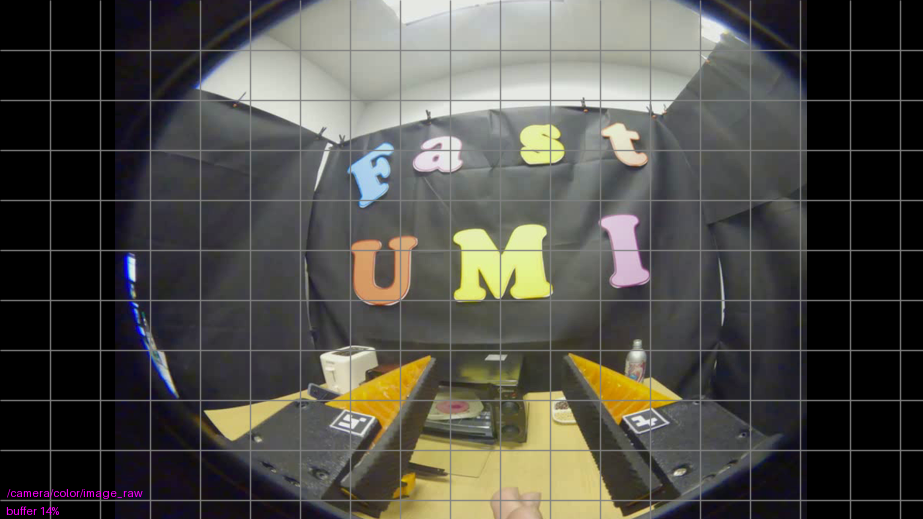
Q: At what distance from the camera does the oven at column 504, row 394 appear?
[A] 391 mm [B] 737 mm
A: [A]
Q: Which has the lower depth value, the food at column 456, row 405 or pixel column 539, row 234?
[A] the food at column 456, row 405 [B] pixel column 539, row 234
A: [A]
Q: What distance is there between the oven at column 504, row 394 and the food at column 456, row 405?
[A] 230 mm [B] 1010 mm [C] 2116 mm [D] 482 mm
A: [A]
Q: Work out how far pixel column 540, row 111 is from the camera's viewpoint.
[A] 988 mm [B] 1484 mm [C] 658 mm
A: [A]
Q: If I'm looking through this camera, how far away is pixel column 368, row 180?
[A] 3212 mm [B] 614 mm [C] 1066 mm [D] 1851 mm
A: [C]
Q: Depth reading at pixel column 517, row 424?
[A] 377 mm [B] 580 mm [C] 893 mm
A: [A]
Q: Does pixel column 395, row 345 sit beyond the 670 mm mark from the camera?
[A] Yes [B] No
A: [A]
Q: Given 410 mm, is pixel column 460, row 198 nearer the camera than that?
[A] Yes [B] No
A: [B]
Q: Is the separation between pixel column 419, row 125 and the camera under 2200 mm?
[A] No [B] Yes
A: [B]
